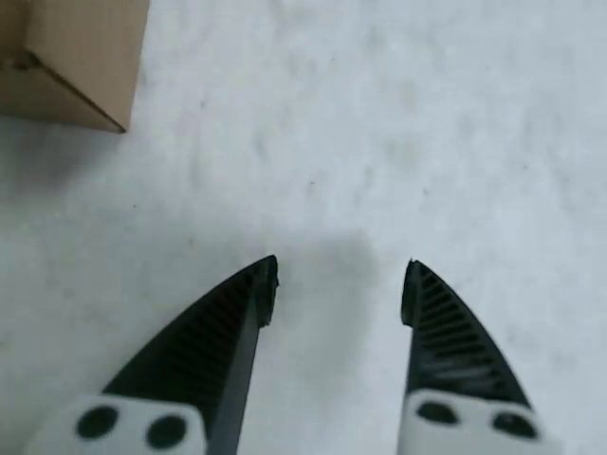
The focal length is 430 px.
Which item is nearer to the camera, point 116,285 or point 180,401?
point 180,401

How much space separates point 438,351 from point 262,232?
79 millimetres

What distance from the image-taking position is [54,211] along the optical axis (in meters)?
0.147

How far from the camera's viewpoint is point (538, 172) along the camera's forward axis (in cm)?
16.9

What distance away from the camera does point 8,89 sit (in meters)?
0.112

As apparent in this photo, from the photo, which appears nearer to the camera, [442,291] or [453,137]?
[442,291]

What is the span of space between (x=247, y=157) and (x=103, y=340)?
8.0 cm

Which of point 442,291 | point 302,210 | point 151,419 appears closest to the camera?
point 151,419

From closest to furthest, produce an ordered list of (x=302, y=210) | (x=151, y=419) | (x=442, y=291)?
(x=151, y=419) < (x=442, y=291) < (x=302, y=210)

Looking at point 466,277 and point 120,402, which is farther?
point 466,277

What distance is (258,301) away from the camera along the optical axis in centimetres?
12.1

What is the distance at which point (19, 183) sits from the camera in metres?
0.147

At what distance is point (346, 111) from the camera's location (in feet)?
0.532

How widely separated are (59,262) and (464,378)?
0.435ft

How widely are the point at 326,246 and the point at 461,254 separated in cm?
5.2

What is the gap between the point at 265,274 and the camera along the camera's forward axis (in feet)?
0.411

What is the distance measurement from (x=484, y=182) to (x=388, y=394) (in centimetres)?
8.8

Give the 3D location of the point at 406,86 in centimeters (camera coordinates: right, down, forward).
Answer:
(3.6, -5.5, 16.6)

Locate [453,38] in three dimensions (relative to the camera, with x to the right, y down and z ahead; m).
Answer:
(0.056, -0.075, 0.169)

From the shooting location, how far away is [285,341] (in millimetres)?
153

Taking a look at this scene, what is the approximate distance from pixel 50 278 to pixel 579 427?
0.198 m

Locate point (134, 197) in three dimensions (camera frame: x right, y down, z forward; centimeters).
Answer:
(-6.3, -1.1, 15.1)

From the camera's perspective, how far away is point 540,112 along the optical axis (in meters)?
0.170
